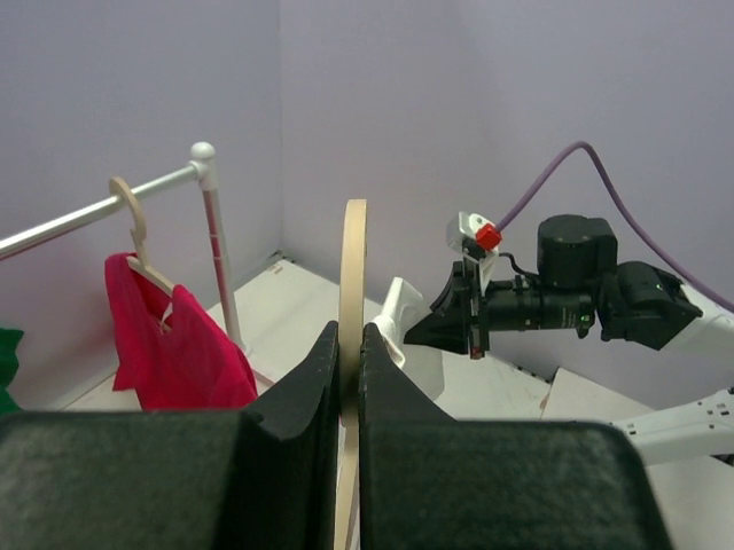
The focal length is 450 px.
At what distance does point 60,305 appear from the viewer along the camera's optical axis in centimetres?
70.8

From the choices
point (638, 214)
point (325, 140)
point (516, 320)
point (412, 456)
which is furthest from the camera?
point (325, 140)

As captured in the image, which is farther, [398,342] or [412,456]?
[398,342]

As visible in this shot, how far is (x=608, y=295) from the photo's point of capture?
44.6 centimetres

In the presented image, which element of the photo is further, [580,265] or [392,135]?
[392,135]

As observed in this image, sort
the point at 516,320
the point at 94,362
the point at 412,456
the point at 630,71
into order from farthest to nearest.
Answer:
the point at 94,362 > the point at 630,71 > the point at 516,320 > the point at 412,456

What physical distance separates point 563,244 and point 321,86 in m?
0.684

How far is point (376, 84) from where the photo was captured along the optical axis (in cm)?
85.8

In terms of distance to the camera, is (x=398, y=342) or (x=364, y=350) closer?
(x=364, y=350)

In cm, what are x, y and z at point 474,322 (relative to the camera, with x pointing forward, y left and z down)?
(48.0, -10.7, 4.7)

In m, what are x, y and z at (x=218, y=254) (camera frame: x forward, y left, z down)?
(0.704, 0.246, -0.037)

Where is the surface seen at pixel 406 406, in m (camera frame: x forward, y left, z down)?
(0.080, -0.006, 0.023)

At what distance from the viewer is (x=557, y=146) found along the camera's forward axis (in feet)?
2.430

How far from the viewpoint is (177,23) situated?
705mm

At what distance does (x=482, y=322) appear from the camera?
1.553 ft

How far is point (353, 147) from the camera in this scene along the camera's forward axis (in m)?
0.950

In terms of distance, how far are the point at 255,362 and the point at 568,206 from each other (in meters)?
0.637

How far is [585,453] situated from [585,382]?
98.6 cm

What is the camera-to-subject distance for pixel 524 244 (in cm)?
84.6

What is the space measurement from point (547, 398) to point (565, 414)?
0.046 meters

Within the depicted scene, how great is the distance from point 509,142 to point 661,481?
63.6 cm

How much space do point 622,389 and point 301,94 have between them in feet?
2.948

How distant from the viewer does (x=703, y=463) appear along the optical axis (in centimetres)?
79.2
